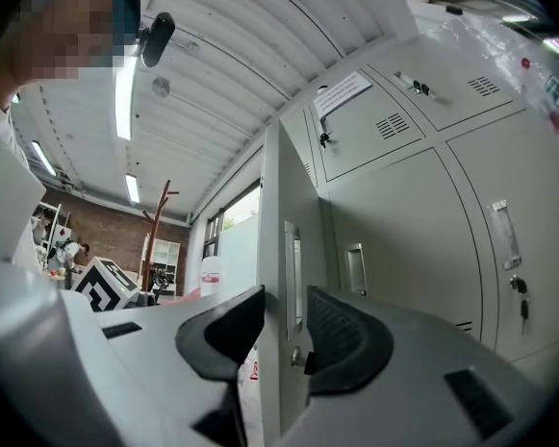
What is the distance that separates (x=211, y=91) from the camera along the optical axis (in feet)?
3.76

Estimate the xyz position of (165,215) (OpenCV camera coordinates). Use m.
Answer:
(-3.448, -0.194, 3.722)

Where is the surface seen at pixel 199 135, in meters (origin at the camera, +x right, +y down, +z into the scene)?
(-1.123, -1.223, 1.674)

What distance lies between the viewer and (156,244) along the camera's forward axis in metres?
3.46

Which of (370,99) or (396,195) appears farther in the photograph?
(370,99)

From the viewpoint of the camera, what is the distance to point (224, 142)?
6.106 ft

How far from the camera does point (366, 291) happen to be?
0.24m

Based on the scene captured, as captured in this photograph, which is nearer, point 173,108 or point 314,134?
point 314,134

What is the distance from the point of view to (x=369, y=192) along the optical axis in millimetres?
274

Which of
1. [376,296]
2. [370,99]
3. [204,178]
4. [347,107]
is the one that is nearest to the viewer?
[376,296]

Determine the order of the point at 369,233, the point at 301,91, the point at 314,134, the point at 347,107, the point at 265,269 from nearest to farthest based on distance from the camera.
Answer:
the point at 265,269 → the point at 369,233 → the point at 347,107 → the point at 314,134 → the point at 301,91

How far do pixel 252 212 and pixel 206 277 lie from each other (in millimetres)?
1214

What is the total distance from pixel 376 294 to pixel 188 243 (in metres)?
4.96

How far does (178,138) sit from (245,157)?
41.76 inches

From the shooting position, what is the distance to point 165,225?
3802mm

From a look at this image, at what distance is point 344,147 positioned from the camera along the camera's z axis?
0.34 m

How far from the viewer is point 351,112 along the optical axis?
34.0cm

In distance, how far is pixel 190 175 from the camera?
8.151 ft

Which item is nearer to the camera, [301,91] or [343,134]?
[343,134]

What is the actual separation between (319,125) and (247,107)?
1.50m

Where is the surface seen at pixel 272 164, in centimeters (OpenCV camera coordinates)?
(-0.7, -6.0, 14.0)

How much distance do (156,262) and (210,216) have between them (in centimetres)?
208.8

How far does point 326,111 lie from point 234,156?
206.4 cm
